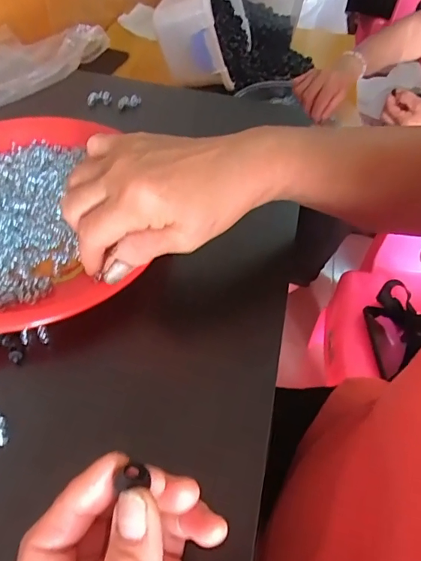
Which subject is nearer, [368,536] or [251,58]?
[368,536]

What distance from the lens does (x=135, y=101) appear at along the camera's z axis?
48.4cm

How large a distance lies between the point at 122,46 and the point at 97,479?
102.2 centimetres

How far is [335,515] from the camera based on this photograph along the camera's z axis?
0.248 meters

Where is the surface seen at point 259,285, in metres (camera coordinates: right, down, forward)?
(0.040, 0.003, 0.374)

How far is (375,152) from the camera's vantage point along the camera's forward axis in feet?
1.086

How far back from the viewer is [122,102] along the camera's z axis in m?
0.485

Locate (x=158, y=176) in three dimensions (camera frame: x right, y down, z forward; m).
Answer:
(-0.030, -0.060, 0.256)

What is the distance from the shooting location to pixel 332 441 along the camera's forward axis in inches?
12.64

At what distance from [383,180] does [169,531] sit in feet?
0.873

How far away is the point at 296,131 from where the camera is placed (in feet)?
1.004

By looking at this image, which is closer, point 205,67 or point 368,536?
point 368,536

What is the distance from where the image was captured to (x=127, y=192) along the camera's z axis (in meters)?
0.253

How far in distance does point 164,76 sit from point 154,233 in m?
0.900

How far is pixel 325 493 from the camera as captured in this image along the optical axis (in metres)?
0.275

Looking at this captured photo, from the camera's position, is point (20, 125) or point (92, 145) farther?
point (20, 125)

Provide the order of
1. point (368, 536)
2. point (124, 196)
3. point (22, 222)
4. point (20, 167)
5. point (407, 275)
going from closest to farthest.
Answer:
point (368, 536), point (124, 196), point (22, 222), point (20, 167), point (407, 275)

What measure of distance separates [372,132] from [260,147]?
0.355ft

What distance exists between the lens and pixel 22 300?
0.316m

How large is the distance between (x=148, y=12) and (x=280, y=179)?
3.311 ft

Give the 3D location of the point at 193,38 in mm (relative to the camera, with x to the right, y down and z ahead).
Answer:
(-30, -439, 795)

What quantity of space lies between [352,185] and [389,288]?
0.608 meters

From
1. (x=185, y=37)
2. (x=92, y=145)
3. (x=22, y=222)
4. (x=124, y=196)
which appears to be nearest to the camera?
(x=124, y=196)
